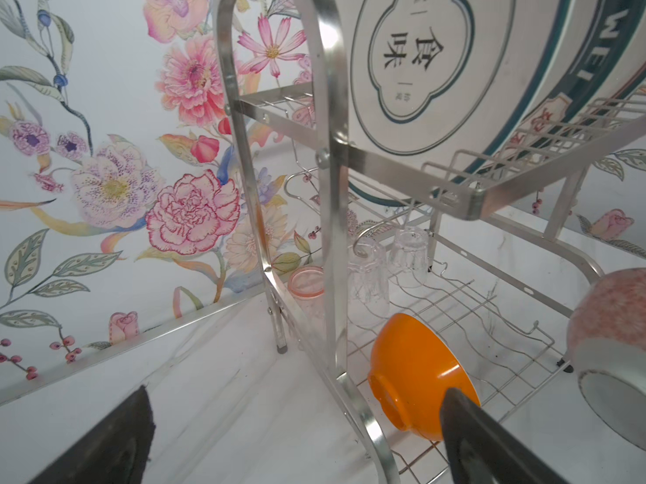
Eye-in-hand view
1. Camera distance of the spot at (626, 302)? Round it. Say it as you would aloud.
Nineteen centimetres
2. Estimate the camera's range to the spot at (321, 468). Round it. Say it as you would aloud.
Thirty-three centimetres
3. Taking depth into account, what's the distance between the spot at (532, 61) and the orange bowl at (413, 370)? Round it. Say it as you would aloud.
Twenty-two centimetres
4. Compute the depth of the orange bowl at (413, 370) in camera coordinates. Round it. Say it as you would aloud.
Twenty-seven centimetres
